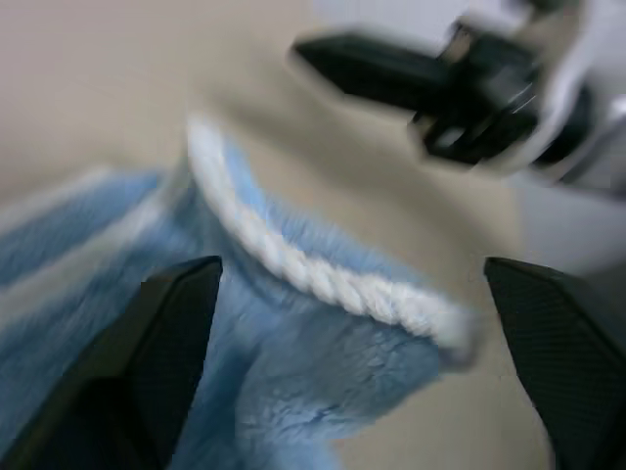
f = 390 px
1. Measure the surface at (467, 72) to the surface at (192, 310), straight line. Give it in centimetres.
~14.7 centimetres
2. Kindly provide the distance between the surface at (375, 80) and the surface at (559, 312). Give it in centimetres.
~13.0 centimetres
3. Give me the depth of the surface at (124, 428). Give it in centimetres.
~6.0 centimetres
